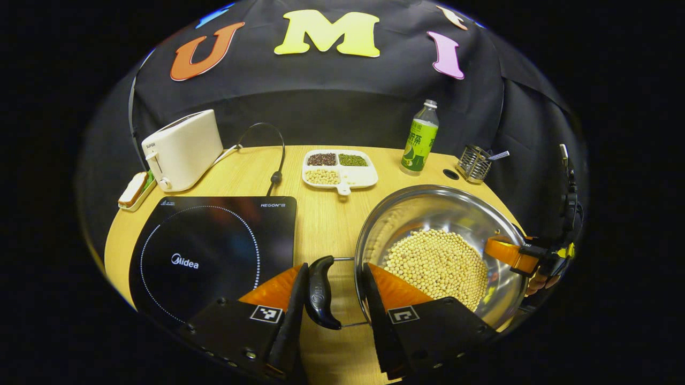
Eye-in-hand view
Query: In this image, which is closer: the spot at (325, 294) or the green-labelled bottle located at (419, 141)?
Result: spot at (325, 294)
Query: Could you estimate how far the induction cooktop located at (213, 246) is from the camera (cm)? Number only.
Result: 14.9
Query: How far does the camera sit from the spot at (461, 115) (cm)? Number only.
Result: 48.7
Query: How far off is the wooden table located at (321, 213) from whoever took this picture (cm)? Number only.
Result: 26.4
